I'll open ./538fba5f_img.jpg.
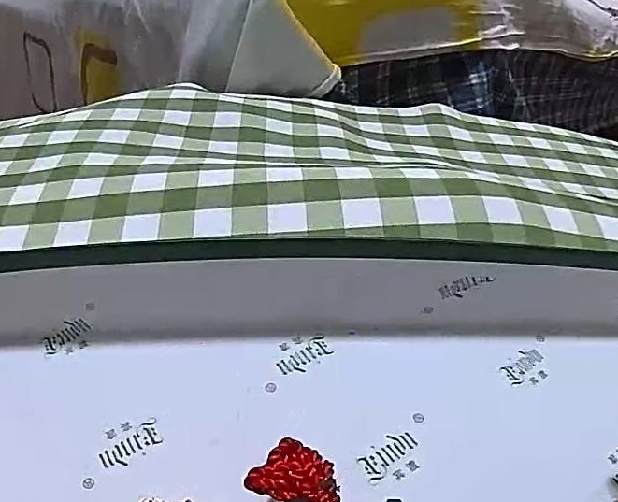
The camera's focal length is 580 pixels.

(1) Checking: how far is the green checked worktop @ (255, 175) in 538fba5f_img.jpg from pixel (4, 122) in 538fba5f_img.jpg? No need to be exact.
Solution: 231 mm
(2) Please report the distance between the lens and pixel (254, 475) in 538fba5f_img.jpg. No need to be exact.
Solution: 133 mm
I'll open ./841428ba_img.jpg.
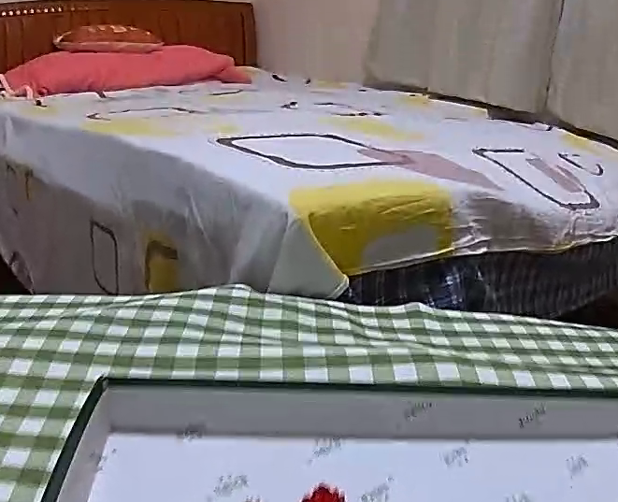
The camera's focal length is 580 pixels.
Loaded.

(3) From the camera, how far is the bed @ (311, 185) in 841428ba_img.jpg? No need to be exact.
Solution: 588 mm
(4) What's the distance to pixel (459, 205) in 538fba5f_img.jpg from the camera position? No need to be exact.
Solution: 227 mm
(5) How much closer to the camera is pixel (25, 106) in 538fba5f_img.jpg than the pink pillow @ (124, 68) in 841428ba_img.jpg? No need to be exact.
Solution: 1237 mm
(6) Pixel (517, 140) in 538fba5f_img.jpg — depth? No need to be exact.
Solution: 362 mm
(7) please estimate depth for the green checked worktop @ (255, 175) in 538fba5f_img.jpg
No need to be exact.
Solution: 245 mm
